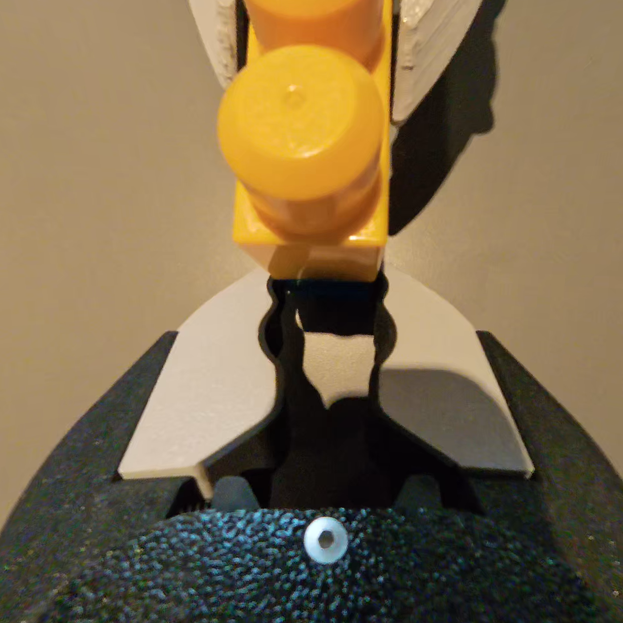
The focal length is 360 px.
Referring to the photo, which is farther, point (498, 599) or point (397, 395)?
point (397, 395)

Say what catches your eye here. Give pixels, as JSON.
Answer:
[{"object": "blue block", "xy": [328, 285]}]

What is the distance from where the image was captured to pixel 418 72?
0.079 metres

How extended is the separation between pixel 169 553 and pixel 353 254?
0.193 feet

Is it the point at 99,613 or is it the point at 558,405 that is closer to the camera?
the point at 99,613

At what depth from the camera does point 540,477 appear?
6.1 centimetres

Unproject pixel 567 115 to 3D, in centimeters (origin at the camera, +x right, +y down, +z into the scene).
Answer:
(10.9, -8.3, 14.2)

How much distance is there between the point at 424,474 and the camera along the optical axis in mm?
67

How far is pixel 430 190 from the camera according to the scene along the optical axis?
0.146m

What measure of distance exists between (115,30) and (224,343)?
175 millimetres

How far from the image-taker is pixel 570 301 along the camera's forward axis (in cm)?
13.5

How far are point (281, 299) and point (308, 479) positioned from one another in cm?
7.1

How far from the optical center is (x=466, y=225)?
5.62 inches

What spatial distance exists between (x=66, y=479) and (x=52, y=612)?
22mm

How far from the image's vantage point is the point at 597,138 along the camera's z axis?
140 millimetres

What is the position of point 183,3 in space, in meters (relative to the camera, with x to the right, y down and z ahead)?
(-0.059, -0.146, 0.167)

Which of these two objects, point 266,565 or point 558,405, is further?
point 558,405

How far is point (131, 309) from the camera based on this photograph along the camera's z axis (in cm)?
15.4
